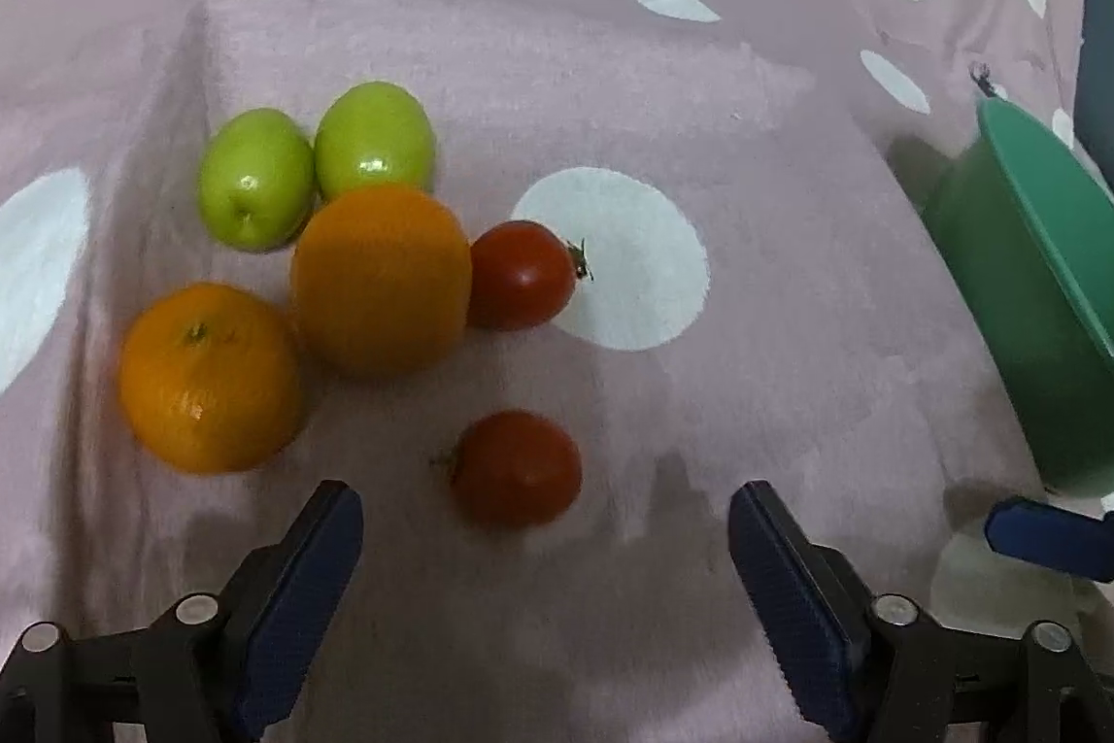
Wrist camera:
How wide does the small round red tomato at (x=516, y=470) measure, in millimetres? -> I'd say 29 mm.
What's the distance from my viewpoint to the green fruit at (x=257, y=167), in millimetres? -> I'd say 140 mm.
